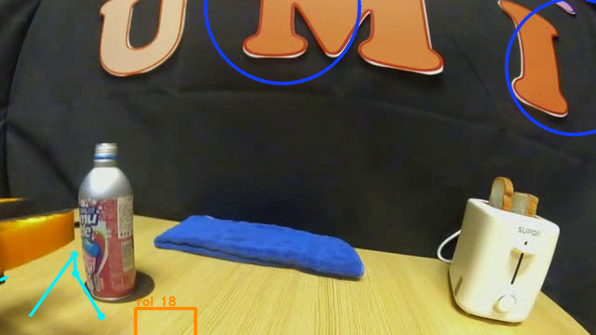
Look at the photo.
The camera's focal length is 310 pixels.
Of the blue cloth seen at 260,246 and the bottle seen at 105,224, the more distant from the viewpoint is the blue cloth.
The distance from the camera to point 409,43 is 18.9 in.
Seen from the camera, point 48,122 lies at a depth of 25.3 in.
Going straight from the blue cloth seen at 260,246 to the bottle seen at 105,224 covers 10.6 in.
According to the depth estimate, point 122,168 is 24.6 in from the camera.
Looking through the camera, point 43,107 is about 25.0 in away.
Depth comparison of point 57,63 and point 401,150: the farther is point 57,63.
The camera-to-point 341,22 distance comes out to 19.8 in.
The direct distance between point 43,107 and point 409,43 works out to 37.3 in.
